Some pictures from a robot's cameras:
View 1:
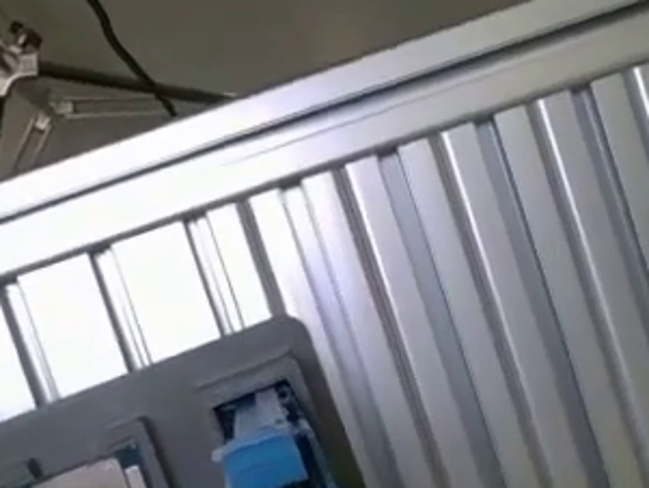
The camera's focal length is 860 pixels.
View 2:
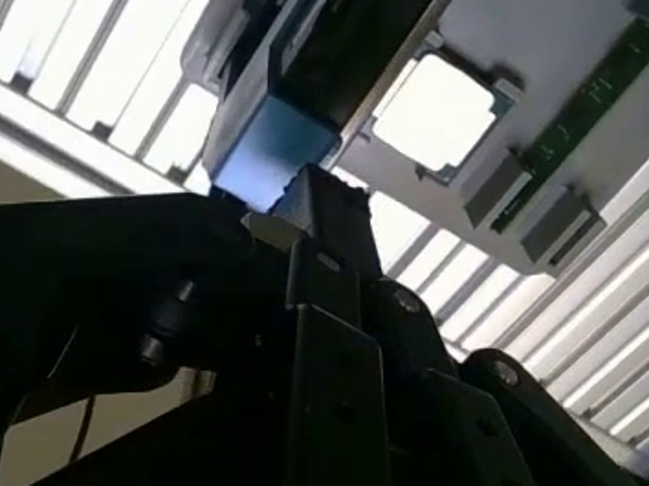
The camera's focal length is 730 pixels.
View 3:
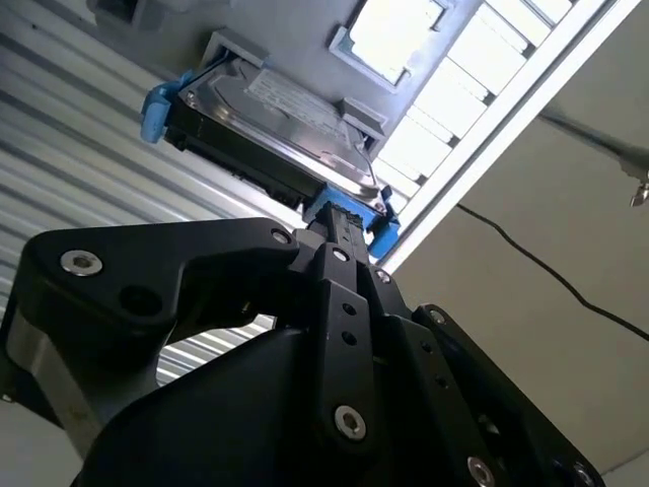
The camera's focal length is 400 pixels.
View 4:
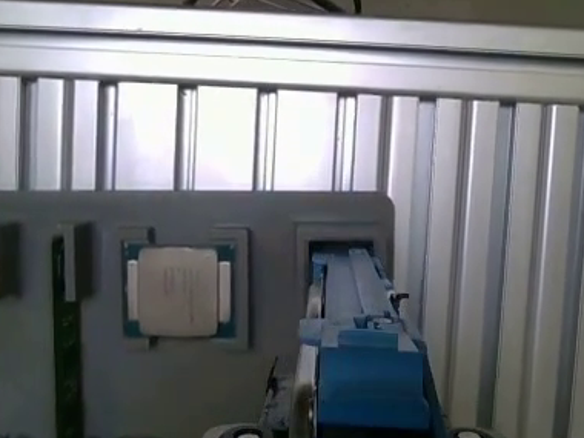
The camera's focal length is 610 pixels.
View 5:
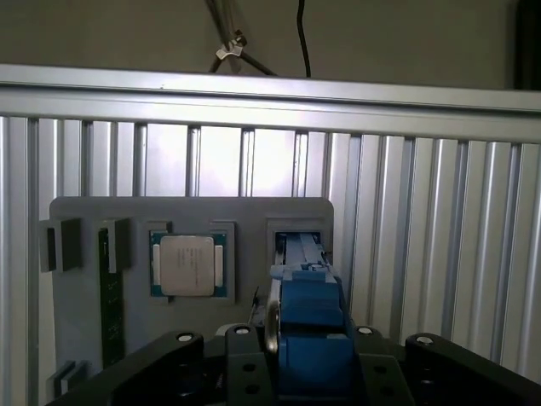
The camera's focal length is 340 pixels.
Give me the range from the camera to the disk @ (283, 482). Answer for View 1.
Roughly 186 mm
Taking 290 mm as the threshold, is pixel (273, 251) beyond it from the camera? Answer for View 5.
No
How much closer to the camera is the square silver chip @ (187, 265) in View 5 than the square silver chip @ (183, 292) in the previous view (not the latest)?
55 mm
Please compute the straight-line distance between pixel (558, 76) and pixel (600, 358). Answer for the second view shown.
Roughly 173 mm
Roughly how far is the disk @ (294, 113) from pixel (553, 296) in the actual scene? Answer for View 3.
Roughly 1483 mm
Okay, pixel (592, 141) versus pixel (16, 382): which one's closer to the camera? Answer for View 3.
Pixel (16, 382)
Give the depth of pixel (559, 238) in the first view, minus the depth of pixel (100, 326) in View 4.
57 mm
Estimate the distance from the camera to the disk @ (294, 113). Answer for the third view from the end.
Roughly 208 mm
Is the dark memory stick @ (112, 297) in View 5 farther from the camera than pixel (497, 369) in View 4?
No
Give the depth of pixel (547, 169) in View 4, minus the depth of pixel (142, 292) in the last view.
62 mm
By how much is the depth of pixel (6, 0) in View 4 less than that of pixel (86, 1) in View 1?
835 mm
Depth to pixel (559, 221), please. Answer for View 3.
Roughly 1233 mm
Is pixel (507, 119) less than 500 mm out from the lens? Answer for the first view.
Yes
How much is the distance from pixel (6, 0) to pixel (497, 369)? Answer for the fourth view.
Roughly 304 mm
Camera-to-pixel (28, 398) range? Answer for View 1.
Roughly 320 mm
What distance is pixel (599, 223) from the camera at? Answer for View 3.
Roughly 1233 mm
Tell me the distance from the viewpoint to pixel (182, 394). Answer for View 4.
Roughly 299 mm
